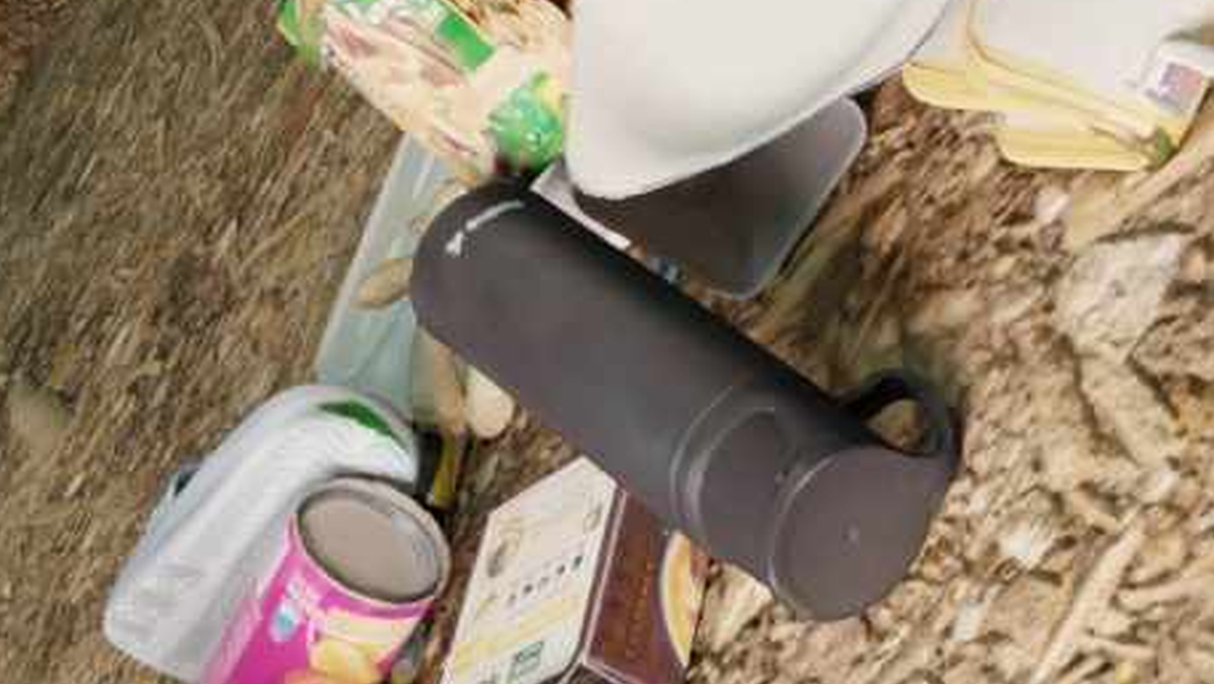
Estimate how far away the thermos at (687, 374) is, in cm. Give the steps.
Edges: (413, 281), (929, 530)
Real size parallel to the image plane ≈ 19.5 cm
Apparent size = sqrt((929 - 413)^2 + (530 - 281)^2) = 573 px
Focal length ≈ 2440 px
Distance = focal length * real size / apparent size = 2440 * 19.5 / 573 = 83.0 cm
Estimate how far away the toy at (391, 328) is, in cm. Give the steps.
Edges: (419, 147), (419, 427)
Real size parallel to the image plane ≈ 13.3 cm
Apparent size = 427 - 147 = 280 px
Distance = focal length * real size / apparent size = 2440 * 13.3 / 280 = 115.9 cm
